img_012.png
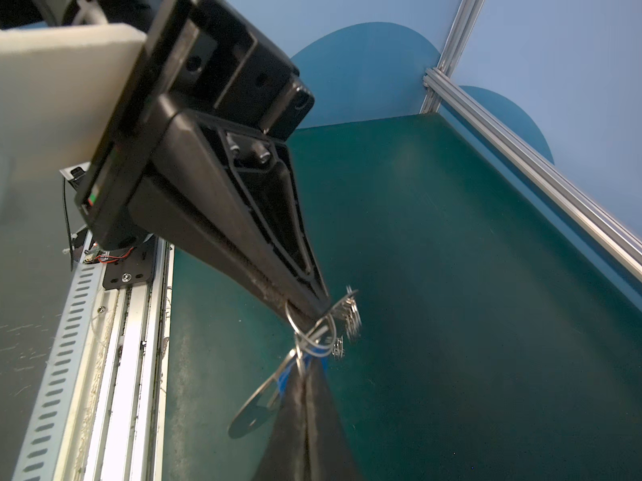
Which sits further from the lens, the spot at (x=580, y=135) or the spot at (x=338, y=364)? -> the spot at (x=580, y=135)
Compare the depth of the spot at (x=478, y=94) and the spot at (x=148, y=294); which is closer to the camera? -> the spot at (x=148, y=294)
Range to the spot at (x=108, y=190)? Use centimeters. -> 9.9cm
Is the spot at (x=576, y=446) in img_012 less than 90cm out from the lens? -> yes
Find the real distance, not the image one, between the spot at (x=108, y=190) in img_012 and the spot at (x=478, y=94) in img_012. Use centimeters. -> 80.8cm
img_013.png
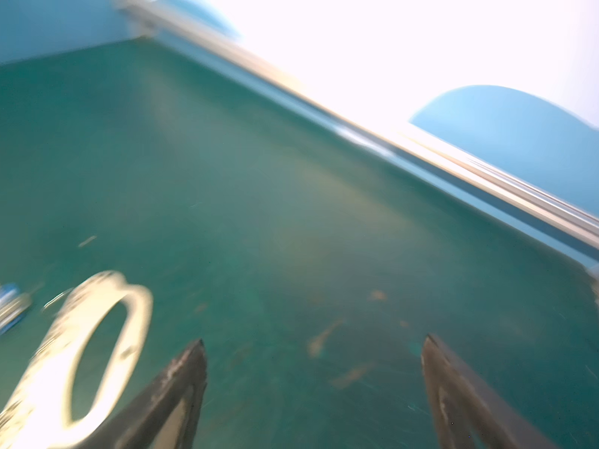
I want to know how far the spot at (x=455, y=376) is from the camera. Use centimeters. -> 7.5cm
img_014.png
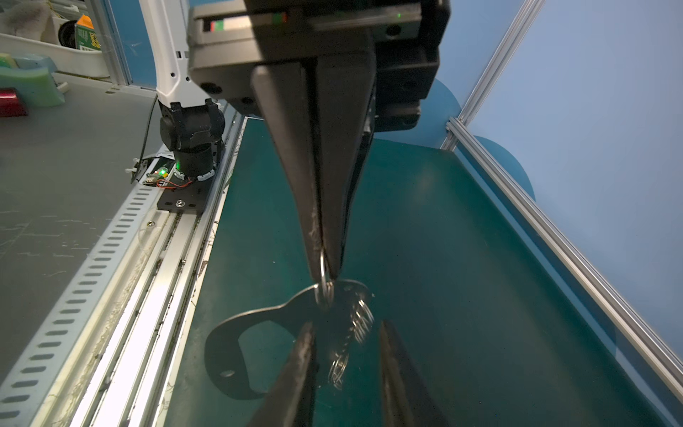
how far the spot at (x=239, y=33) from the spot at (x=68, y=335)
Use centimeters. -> 38.0cm
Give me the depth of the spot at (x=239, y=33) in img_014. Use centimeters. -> 8.7cm
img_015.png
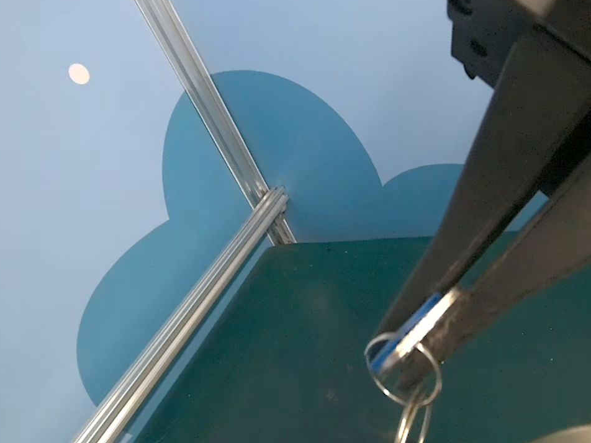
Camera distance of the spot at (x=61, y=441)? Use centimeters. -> 57.0cm
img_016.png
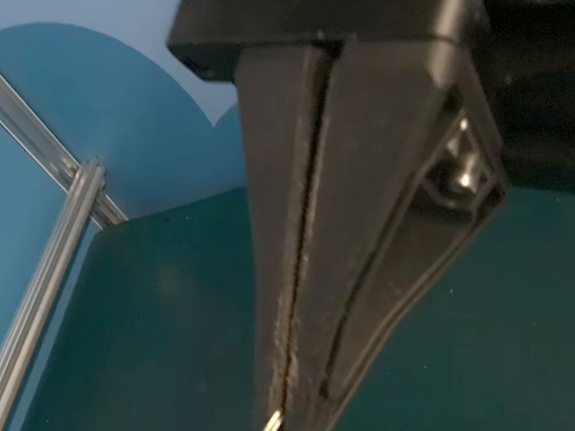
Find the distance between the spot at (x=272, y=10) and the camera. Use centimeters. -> 11.6cm
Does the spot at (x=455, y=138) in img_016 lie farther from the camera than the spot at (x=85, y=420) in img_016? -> no
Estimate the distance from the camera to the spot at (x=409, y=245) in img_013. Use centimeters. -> 38.7cm
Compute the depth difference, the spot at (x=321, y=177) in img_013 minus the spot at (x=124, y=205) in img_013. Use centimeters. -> 9.0cm
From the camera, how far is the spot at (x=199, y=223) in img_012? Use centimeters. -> 9.5cm
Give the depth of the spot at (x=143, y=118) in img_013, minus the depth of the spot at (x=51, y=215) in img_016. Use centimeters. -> -25.3cm
